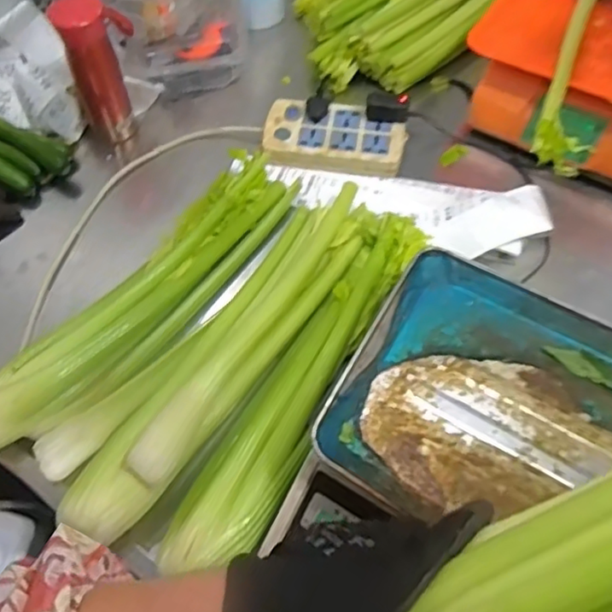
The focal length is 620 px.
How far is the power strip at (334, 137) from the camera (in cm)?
82.7
